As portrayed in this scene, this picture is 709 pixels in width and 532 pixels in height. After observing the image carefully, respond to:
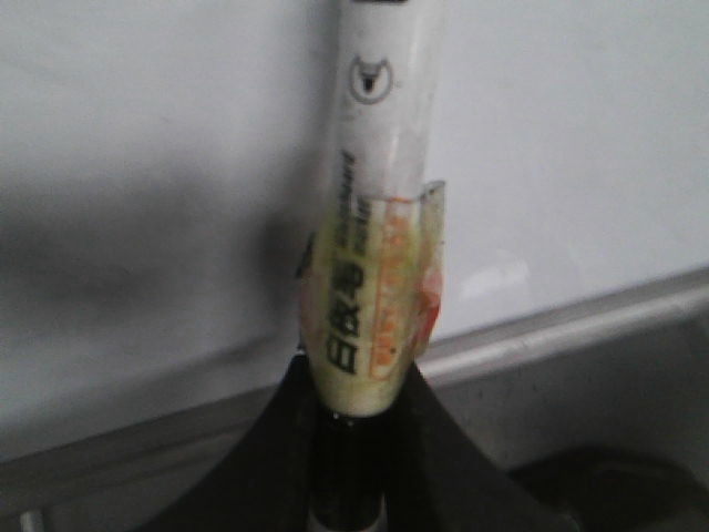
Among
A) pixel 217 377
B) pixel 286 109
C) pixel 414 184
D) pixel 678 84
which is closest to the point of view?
pixel 414 184

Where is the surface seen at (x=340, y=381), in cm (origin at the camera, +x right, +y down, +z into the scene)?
(-0.3, 2.4, 9.7)

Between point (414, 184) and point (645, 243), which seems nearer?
point (414, 184)

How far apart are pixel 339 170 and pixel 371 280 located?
1.9cm

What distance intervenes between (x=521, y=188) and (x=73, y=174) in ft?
0.33

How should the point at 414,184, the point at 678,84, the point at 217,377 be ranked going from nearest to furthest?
the point at 414,184, the point at 678,84, the point at 217,377

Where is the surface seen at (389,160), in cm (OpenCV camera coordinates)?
(0.5, -1.3, 8.3)

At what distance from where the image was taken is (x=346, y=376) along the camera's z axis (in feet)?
0.32

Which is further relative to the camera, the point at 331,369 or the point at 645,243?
the point at 645,243

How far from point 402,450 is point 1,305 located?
9.3cm

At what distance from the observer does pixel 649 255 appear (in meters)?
0.17

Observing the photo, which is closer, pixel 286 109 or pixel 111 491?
pixel 286 109

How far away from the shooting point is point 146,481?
16.1 cm

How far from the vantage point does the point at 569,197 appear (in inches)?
5.67

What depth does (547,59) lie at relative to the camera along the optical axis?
11.8cm

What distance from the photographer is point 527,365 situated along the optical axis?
17.3 cm

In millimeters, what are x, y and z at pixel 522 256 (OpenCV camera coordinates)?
(47, 4, 153)

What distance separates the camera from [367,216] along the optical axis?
0.284 ft

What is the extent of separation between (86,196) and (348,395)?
66mm

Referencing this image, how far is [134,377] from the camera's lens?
5.63 inches

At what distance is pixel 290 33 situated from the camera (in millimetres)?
101

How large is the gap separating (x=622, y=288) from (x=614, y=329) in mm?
14

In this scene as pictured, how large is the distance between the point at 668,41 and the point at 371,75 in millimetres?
83
